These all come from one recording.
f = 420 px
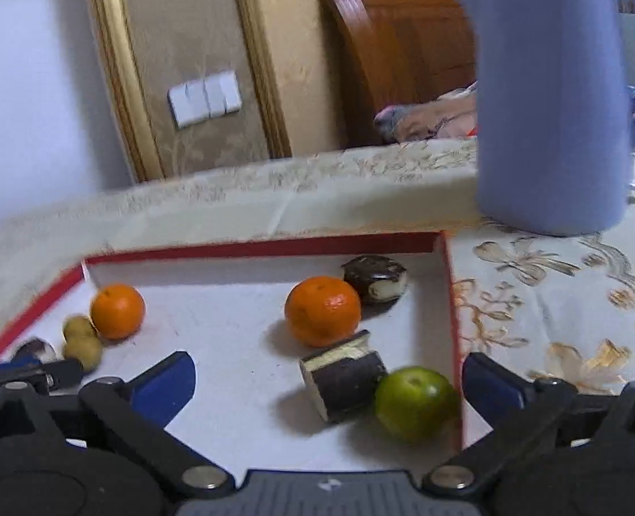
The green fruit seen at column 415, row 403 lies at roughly 16 centimeters from the camera.
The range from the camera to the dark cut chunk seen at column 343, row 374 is 18 centimeters.
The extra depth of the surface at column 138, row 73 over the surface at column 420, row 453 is 66 centimeters.
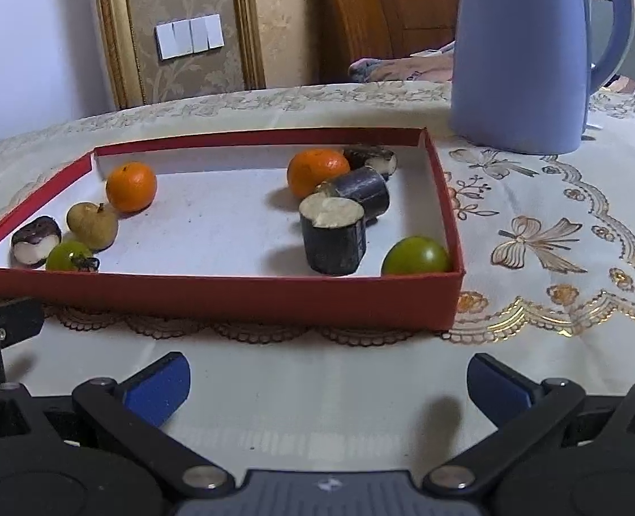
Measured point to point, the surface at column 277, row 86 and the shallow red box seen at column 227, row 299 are 111 centimeters apart.
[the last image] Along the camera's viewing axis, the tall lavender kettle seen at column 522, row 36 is 31 centimeters out.
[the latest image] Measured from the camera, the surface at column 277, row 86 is 116 centimeters away.
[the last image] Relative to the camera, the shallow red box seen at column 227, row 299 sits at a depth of 19 centimeters.
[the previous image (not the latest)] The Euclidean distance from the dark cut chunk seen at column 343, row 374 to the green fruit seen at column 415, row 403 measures 4 centimeters.
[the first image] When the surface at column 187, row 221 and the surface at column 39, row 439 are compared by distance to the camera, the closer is the surface at column 39, row 439.
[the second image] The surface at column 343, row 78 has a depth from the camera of 115 centimeters.
